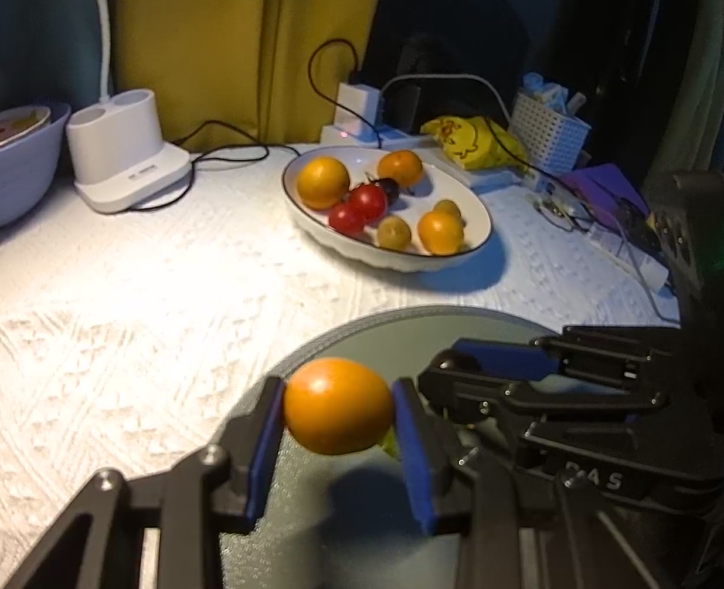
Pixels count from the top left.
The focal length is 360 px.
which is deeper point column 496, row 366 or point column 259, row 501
Probably point column 496, row 366.

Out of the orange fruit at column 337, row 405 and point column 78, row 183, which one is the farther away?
Point column 78, row 183 is more distant.

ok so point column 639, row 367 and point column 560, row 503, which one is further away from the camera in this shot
I think point column 639, row 367.

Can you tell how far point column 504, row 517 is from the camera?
The camera is 0.057 m from point column 504, row 517.

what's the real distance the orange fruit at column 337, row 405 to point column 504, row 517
Just about 0.059 m.

